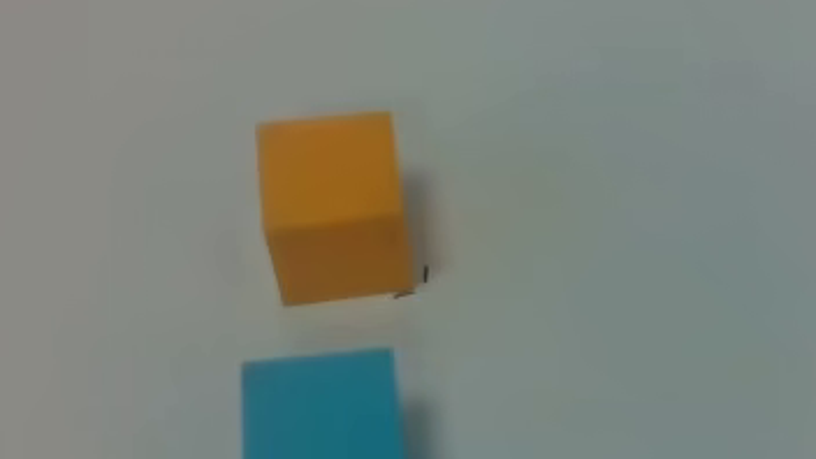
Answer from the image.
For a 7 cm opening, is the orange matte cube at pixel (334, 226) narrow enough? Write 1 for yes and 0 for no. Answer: 1
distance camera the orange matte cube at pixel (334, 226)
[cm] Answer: Close to 40.3 cm.
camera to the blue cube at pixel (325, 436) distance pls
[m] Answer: The depth is 0.362 m.
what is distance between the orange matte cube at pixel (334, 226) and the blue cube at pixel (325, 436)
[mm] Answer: About 70 mm.
